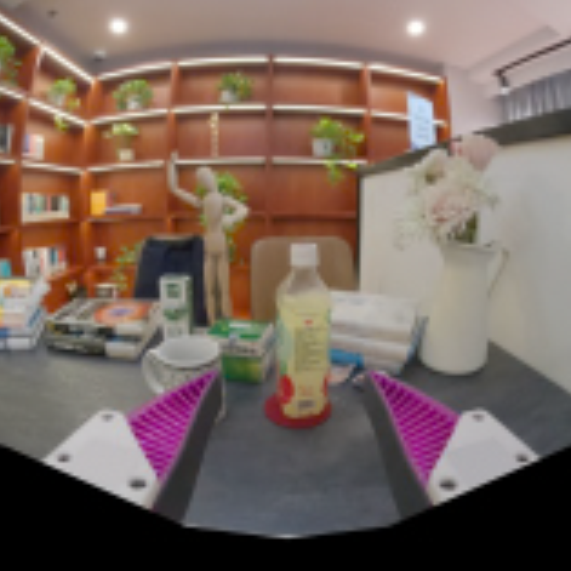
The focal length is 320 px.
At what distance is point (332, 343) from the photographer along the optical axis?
20.39 inches

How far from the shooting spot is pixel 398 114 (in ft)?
7.461

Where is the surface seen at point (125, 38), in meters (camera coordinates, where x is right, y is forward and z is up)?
(-1.314, 1.693, 1.922)

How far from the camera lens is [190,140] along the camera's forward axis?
2.323 meters

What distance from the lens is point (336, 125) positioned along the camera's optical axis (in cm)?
216.7

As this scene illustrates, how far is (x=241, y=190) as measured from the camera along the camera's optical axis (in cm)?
244.1

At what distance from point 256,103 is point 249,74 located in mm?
352

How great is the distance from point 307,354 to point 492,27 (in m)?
2.688

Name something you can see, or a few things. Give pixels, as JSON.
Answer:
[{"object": "grey worktop", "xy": [554, 398]}]

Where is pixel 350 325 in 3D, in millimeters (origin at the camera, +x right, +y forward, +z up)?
(105, 504, -66)

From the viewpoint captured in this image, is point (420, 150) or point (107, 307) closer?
point (107, 307)

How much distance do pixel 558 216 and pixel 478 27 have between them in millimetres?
2323

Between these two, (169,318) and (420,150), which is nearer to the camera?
(169,318)

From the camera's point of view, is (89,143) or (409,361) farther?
(89,143)

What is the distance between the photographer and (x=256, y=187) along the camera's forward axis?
2457 millimetres

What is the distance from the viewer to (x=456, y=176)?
38.5 cm

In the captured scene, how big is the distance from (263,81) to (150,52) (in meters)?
1.050

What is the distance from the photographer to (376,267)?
1266 millimetres
